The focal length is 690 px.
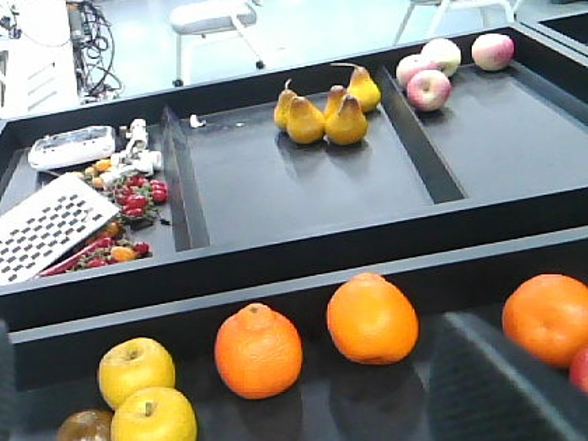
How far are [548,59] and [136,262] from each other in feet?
3.059

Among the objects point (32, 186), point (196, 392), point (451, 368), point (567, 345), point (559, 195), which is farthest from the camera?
point (32, 186)

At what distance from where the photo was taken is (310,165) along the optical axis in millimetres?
1217

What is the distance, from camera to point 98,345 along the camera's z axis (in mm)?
786

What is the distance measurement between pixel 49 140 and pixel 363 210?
0.656m

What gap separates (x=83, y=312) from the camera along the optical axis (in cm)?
88.6

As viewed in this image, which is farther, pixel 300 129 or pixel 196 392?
pixel 300 129

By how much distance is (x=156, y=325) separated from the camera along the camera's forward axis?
2.577 feet

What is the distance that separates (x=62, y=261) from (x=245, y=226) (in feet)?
0.920

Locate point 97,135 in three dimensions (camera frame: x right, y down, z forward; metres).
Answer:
(-0.387, -0.168, 1.334)

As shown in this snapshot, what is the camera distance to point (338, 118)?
1242 millimetres

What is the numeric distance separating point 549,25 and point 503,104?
306 mm

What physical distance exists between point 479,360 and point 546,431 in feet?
0.058

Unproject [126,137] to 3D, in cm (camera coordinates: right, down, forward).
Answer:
(-33.8, -16.7, 137.7)

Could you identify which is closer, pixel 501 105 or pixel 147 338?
pixel 147 338

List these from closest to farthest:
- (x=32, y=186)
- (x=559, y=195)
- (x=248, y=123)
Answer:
(x=559, y=195), (x=32, y=186), (x=248, y=123)

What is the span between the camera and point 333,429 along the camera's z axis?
2.314ft

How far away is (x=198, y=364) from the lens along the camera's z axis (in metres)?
0.803

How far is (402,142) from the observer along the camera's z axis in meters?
1.257

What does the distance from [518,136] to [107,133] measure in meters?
0.754

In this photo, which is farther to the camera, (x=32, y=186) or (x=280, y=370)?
(x=32, y=186)

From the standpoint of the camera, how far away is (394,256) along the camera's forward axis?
36.37 inches

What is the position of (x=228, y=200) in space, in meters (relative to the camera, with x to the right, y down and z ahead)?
(-0.107, -0.032, 1.143)
